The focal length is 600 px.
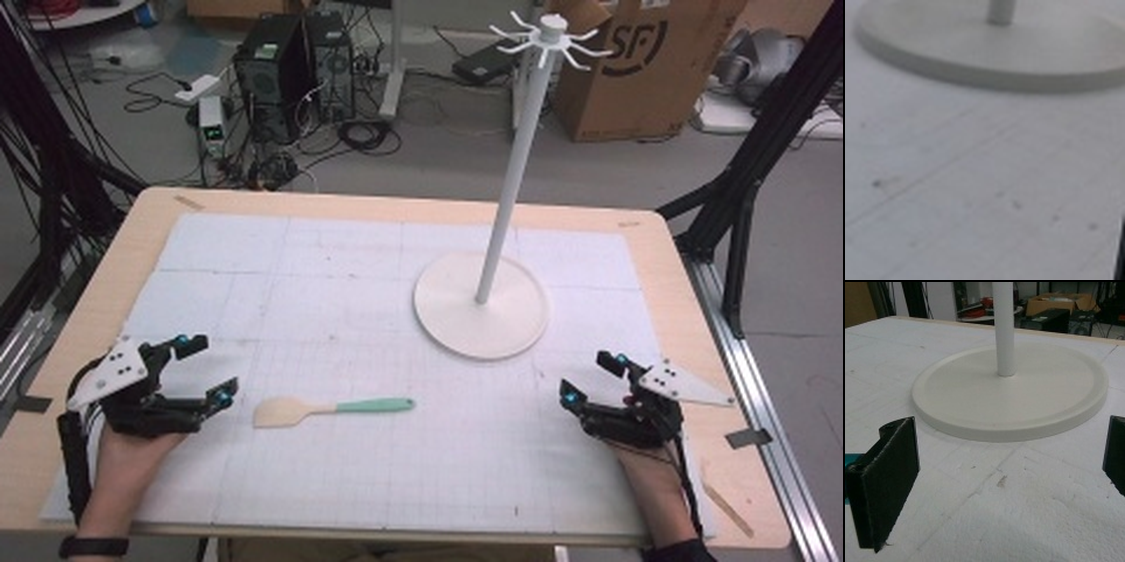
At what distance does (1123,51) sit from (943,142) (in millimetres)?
175

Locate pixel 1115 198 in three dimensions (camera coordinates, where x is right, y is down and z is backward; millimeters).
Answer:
(54, 26, -281)

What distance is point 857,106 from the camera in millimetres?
330

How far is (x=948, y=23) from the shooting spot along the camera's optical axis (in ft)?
1.47

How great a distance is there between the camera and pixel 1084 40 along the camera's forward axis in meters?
0.45

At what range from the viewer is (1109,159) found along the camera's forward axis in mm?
315

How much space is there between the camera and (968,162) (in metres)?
0.29

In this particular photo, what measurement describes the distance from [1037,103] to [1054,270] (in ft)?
0.50

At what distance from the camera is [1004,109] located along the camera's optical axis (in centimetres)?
35.3

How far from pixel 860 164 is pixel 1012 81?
0.434 ft

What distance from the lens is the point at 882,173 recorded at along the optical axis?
0.884 feet

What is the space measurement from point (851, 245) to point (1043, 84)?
0.19 meters

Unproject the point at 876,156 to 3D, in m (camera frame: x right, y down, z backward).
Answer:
(-0.051, 0.008, -0.283)

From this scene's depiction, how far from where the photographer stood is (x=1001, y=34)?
17.24 inches

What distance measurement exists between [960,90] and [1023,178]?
102 mm

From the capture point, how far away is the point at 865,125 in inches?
12.23

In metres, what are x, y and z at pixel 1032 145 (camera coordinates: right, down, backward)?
(0.022, 0.003, -0.316)
